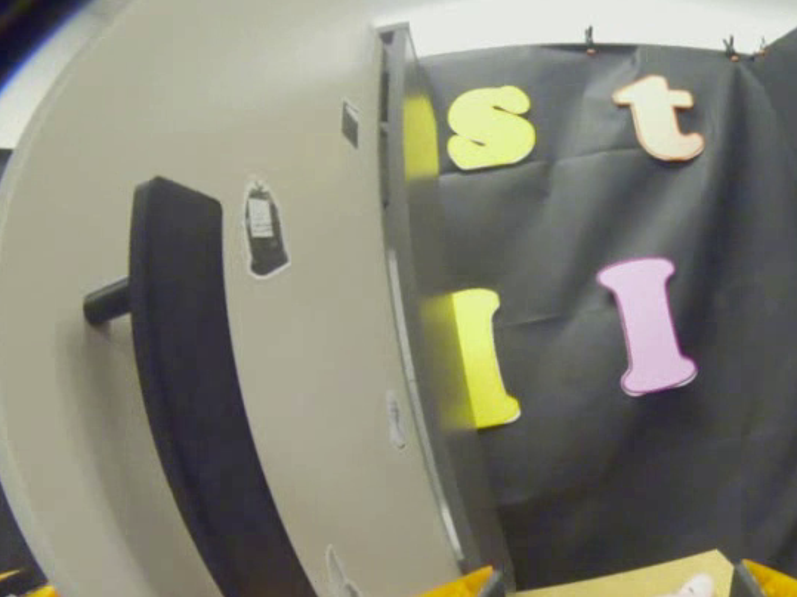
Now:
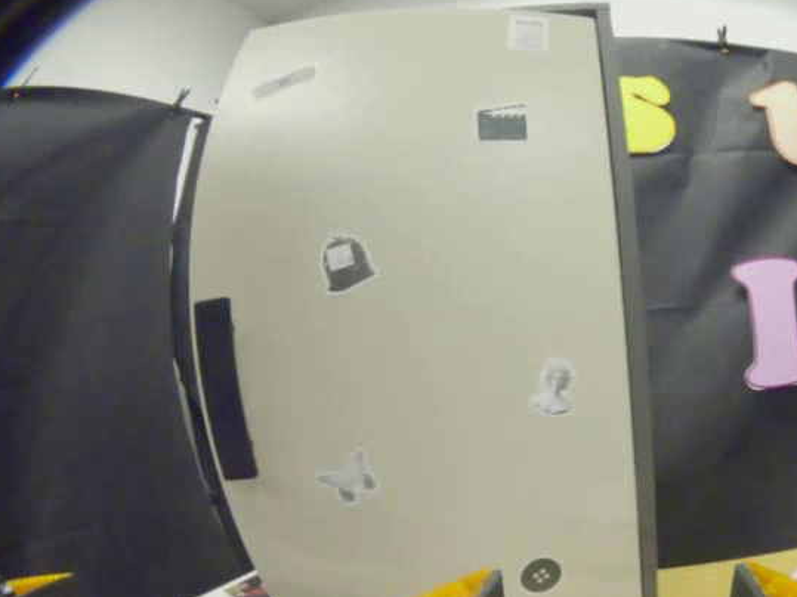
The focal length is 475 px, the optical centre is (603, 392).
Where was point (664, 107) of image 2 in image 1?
[524, 115]
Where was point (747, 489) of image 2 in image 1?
[641, 498]
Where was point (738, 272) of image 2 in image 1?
[604, 277]
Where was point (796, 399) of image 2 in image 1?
[680, 401]
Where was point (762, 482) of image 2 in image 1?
[656, 489]
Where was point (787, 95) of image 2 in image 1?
[654, 89]
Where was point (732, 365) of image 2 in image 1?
[607, 373]
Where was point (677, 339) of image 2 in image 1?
[546, 352]
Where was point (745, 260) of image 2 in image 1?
[612, 264]
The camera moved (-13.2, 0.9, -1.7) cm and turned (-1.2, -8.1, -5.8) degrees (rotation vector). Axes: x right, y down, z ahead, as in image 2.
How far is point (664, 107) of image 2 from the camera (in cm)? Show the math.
In image 1: (524, 115)
Lens distortion: too large to triangulate
Estimated depth ≈ 101.8 cm
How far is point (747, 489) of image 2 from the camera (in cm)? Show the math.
In image 1: (641, 498)
Lens distortion: too large to triangulate
Estimated depth ≈ 107.8 cm
